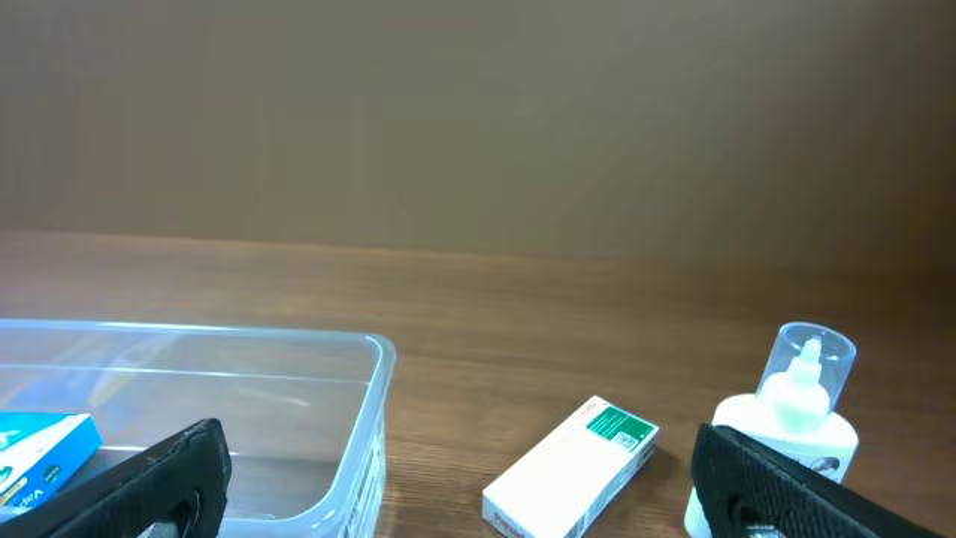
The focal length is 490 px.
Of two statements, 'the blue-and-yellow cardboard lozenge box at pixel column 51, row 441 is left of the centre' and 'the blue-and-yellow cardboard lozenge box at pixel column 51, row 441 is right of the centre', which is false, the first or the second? the second
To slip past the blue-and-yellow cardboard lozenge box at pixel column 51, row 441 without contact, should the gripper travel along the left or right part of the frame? right
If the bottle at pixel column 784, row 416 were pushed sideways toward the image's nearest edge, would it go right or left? right
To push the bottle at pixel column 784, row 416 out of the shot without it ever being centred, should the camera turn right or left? left
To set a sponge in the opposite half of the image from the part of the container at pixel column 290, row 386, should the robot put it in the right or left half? right
